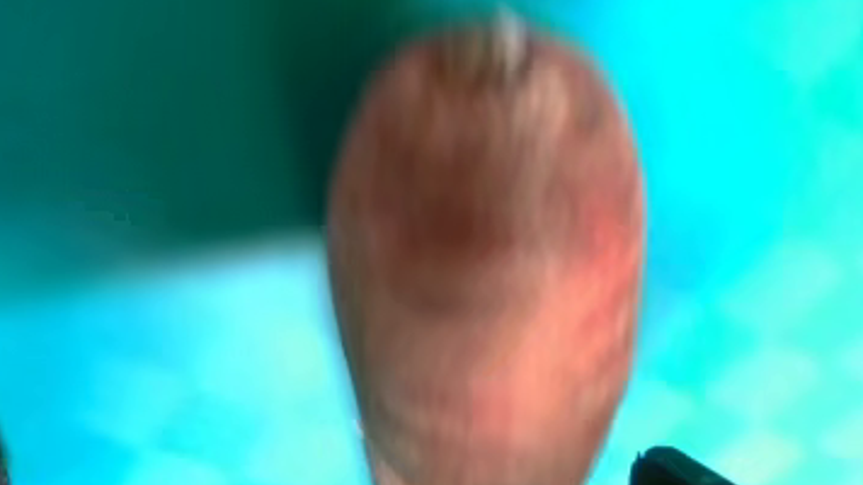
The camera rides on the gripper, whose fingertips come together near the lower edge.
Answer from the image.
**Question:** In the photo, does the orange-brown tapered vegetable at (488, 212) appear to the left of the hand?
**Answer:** No

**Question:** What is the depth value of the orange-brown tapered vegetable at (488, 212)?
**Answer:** 7.2 cm

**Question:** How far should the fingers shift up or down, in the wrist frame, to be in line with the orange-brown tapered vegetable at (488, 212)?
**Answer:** 4.0 cm up

